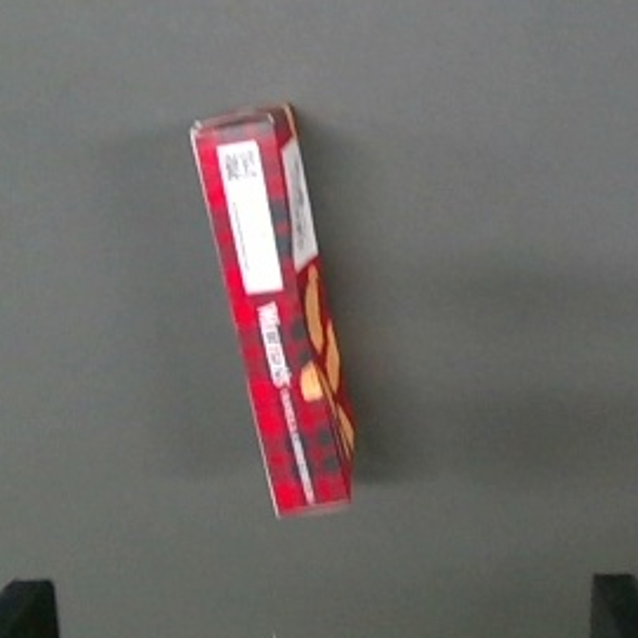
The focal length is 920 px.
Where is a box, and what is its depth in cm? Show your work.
Position in the image: (281, 307)
Endpoints: (240, 115), (316, 510)
Size in the image = sqrt((316 - 240)^2 + (510 - 115)^2) = 402 px
Real size: about 22.0 cm
Distance = focal length * real size / size in the image = 920 * 22.0 / 402 = 50.3 cm
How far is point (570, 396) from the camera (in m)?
0.583
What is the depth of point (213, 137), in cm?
44.0
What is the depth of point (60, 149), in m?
0.545
